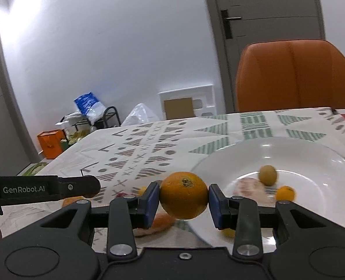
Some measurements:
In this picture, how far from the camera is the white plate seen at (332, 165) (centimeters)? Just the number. 21.3
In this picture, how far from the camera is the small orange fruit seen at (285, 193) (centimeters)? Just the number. 20.9
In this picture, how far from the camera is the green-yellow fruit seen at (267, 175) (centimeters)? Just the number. 24.9
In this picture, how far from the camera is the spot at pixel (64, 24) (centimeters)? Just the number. 176.0
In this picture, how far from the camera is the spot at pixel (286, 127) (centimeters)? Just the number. 38.2
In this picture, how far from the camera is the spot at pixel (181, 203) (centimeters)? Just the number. 11.9
